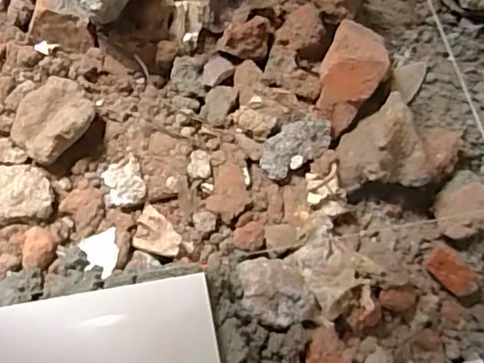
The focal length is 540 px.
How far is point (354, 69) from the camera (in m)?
0.415
